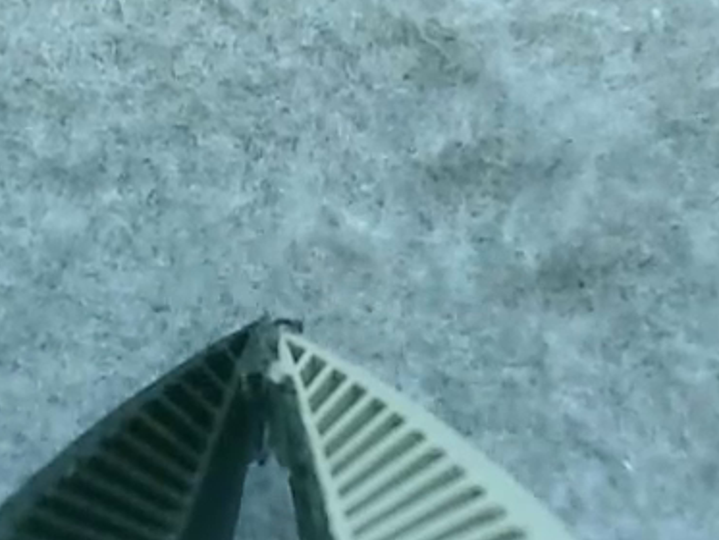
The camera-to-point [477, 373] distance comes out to 14 centimeters.
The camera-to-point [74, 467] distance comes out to 10 centimeters.
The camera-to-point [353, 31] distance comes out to 14 centimeters.
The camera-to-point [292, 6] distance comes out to 14 centimeters.
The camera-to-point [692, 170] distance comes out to 14 centimeters.
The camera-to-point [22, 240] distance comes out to 14 centimeters.
